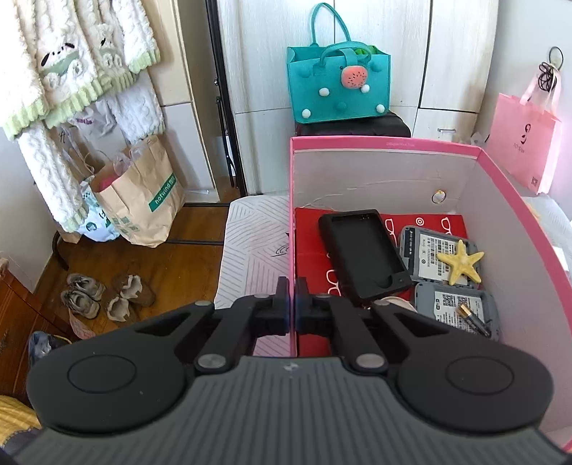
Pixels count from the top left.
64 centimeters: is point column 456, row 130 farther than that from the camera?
yes
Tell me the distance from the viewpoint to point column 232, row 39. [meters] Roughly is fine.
0.67 meters
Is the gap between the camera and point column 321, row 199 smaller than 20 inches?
yes
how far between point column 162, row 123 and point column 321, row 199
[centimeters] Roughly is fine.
93 centimeters
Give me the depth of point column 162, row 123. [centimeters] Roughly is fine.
93 centimeters
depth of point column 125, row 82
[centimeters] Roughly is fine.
63 centimeters
